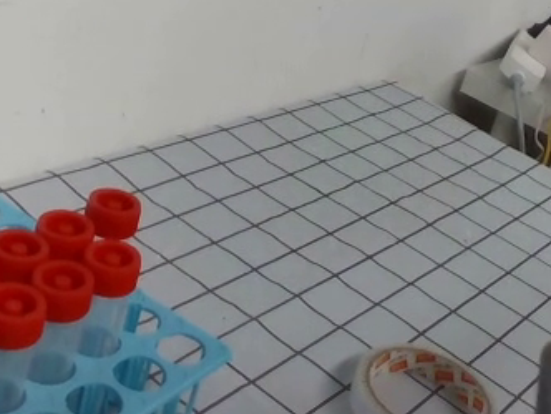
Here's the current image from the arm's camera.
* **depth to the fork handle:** Not in view.
* **the point at <253, 293> vs the point at <369, 243> closest:** The point at <253, 293>.
* **the tape roll depth:** 594 millimetres.
* **depth to the point at <20, 408>:** 463 millimetres.
